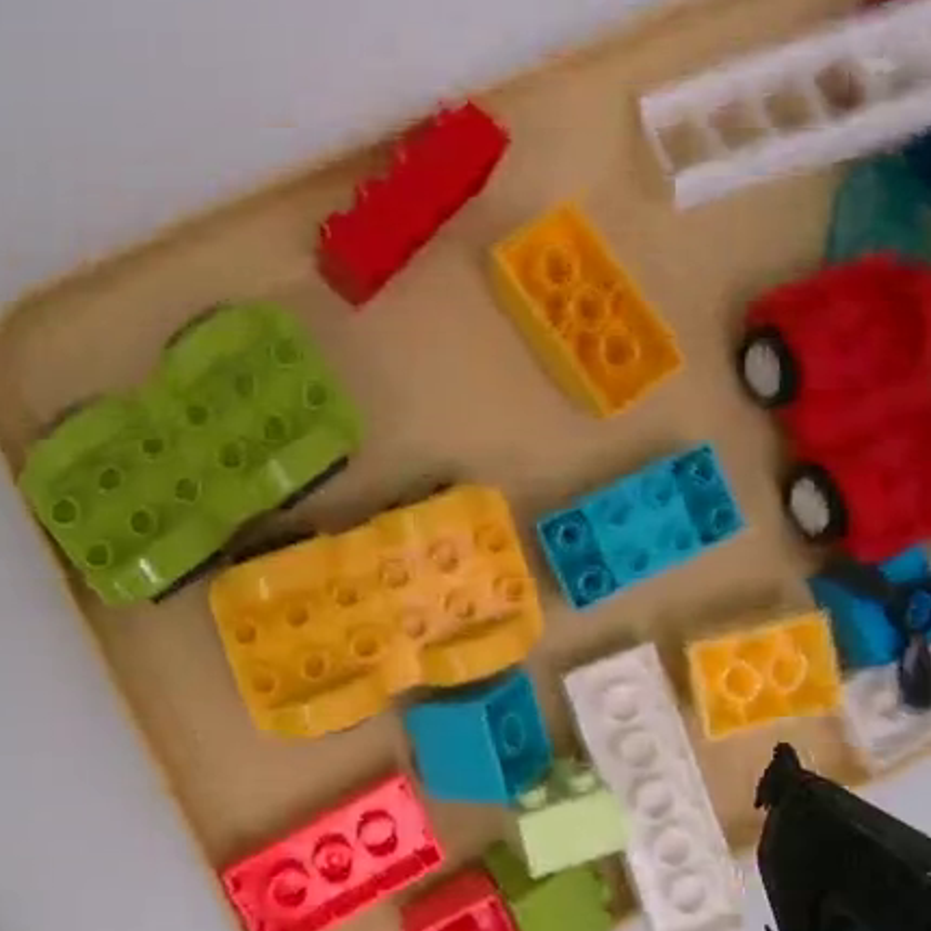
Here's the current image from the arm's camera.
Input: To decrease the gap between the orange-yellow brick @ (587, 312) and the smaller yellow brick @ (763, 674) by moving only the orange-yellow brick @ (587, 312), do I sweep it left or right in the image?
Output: right
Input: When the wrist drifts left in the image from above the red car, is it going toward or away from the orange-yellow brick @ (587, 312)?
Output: toward
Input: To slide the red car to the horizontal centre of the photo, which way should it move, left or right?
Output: left
